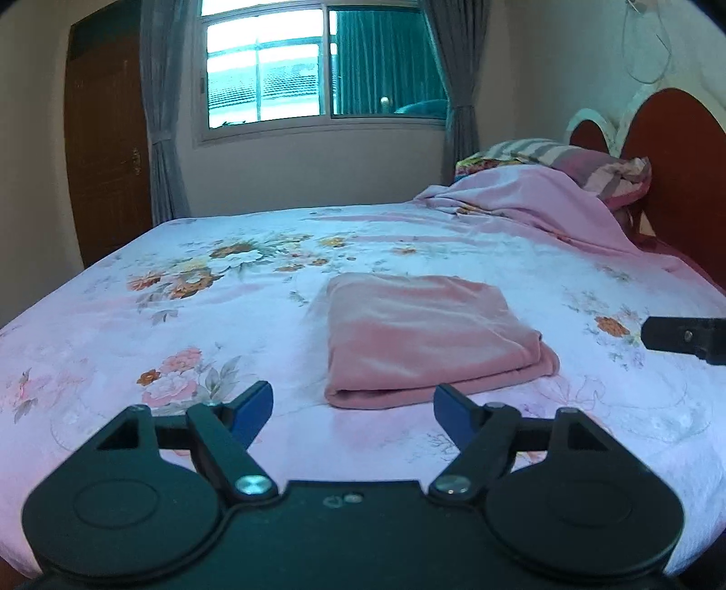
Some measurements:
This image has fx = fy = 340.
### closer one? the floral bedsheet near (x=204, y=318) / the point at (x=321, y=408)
The point at (x=321, y=408)

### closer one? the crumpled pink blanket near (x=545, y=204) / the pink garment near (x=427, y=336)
The pink garment

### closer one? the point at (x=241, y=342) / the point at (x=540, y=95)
The point at (x=241, y=342)

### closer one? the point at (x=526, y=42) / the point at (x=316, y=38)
The point at (x=526, y=42)

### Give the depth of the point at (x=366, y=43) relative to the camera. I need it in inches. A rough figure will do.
~64 inches

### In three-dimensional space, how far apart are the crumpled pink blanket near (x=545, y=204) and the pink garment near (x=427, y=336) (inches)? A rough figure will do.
~28 inches

